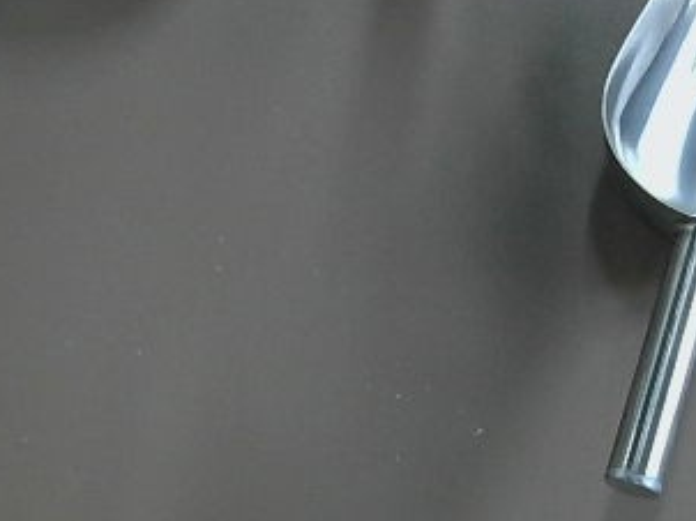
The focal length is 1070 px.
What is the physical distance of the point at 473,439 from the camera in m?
0.395

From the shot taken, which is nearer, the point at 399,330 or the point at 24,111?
the point at 399,330

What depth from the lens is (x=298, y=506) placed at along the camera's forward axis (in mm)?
397

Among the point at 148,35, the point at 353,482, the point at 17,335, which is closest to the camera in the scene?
the point at 353,482

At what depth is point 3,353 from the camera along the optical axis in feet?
1.411

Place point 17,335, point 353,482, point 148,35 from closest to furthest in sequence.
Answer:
point 353,482 < point 17,335 < point 148,35

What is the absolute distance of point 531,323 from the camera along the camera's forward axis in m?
0.404

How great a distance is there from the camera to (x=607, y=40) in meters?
0.432

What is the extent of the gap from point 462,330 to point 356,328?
4.1 cm

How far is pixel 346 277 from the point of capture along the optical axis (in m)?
0.419

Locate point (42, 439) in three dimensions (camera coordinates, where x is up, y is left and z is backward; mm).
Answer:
(-69, 116, -418)

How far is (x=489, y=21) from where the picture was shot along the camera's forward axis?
0.442 metres

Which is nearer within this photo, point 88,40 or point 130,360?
point 130,360

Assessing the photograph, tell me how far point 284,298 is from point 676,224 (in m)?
0.152

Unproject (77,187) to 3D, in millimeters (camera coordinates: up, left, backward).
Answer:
(29, 108, -445)

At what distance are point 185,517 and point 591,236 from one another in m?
0.188

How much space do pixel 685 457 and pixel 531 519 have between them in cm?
6.2

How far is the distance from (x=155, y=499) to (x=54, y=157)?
0.146 meters

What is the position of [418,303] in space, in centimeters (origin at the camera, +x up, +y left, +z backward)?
(-1.7, -2.7, -41.3)

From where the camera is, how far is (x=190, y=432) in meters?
0.411

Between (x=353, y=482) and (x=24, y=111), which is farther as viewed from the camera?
(x=24, y=111)

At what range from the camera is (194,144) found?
444 mm

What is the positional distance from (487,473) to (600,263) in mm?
92
